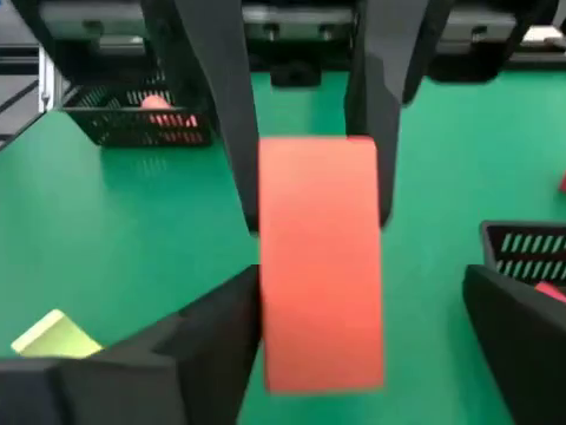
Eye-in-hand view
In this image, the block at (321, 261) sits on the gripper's left.
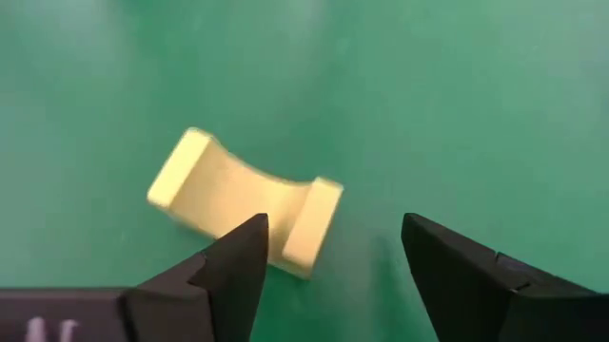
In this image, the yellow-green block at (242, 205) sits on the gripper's left.
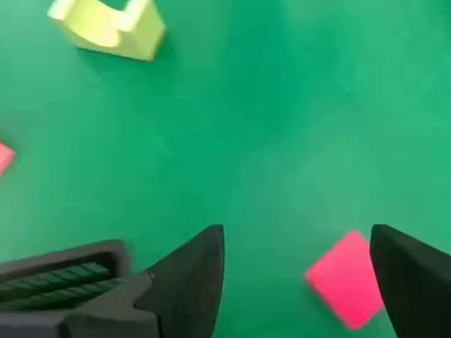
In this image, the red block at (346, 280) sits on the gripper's right.
